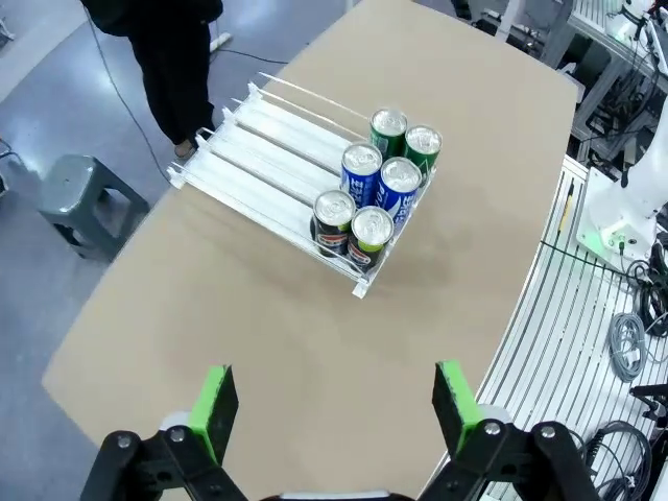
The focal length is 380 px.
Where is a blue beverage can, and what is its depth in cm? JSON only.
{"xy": [362, 159], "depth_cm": 46.7}
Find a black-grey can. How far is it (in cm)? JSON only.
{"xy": [335, 206], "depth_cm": 46.2}
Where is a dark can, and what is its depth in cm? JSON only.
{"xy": [388, 122], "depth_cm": 48.9}
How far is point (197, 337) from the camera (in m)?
0.520
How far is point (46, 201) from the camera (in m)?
1.114
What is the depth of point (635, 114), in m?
1.317
